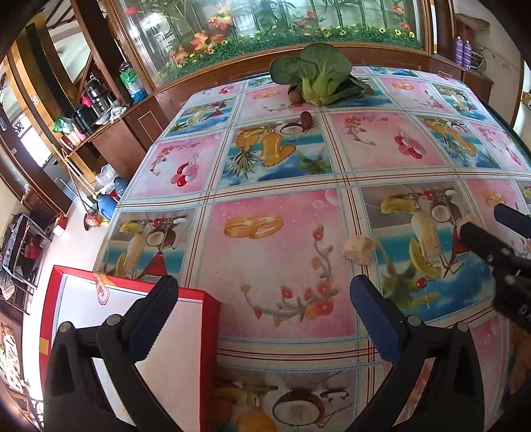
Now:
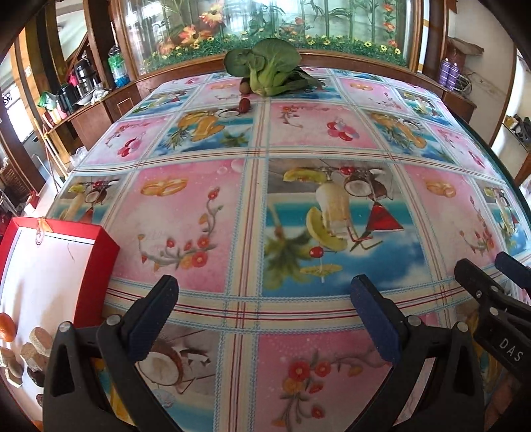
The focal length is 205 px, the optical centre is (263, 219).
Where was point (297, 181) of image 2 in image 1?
[393, 212]
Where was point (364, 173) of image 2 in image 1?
[442, 196]
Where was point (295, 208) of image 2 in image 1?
[398, 242]
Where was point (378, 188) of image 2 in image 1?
[454, 211]
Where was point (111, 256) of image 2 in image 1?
[215, 314]
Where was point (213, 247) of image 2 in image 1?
[336, 292]
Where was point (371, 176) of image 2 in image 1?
[447, 198]
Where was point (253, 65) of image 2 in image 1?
[304, 74]
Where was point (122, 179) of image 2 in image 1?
[191, 216]
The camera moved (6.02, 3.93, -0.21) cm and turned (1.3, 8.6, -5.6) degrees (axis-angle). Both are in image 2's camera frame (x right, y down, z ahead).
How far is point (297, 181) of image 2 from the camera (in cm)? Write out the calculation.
Match in image 1: (393, 212)
Lens distortion: too large to triangulate
Depth by eye ≈ 16.9 cm
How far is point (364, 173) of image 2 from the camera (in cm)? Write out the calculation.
Match in image 1: (442, 196)
Lens distortion: too large to triangulate
Depth by eye ≈ 17.1 cm
